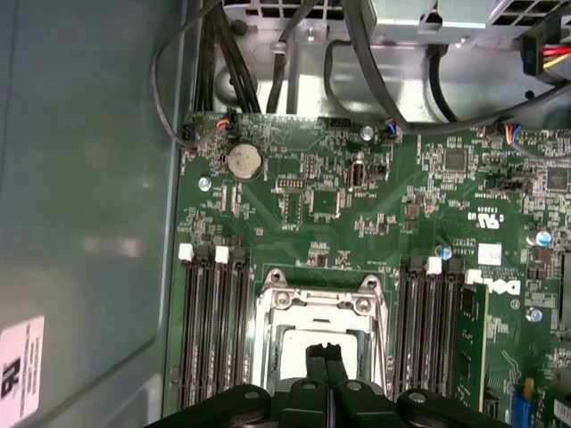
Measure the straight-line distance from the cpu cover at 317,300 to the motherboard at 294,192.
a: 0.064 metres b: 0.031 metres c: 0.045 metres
a
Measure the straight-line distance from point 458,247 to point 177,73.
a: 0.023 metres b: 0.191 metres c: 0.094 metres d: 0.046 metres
b
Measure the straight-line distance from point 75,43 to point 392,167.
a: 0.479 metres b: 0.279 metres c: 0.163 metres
c
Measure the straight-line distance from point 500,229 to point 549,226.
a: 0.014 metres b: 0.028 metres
b
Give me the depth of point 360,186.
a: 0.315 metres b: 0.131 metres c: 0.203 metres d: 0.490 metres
c
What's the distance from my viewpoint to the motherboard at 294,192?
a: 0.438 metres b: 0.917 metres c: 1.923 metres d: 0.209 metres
d
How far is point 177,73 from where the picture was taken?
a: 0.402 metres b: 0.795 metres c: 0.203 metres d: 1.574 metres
c
